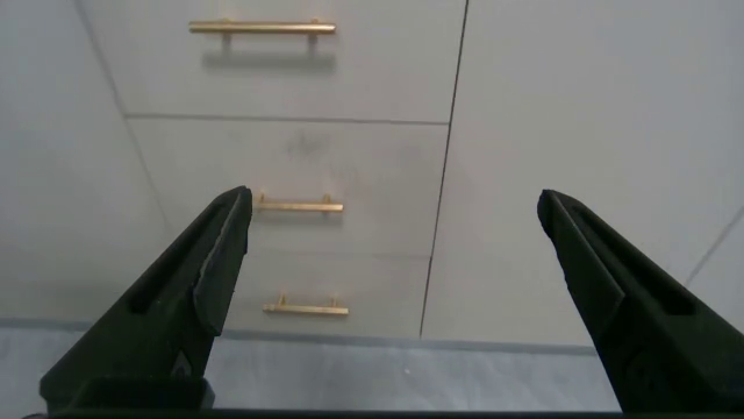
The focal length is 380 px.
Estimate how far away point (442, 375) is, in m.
0.778
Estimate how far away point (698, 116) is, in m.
0.457
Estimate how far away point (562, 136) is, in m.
0.476
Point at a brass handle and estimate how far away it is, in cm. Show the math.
Location: (226, 27)
Opposite edges: (188, 27), (335, 27)
Size in the image = 335 - 188 = 147 px
True size ~ 14.8 cm
Distance = focal length * true size / size in the image = 380 * 14.8 / 147 = 38.3 cm
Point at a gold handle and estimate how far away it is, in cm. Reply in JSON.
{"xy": [329, 310], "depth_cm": 70.1}
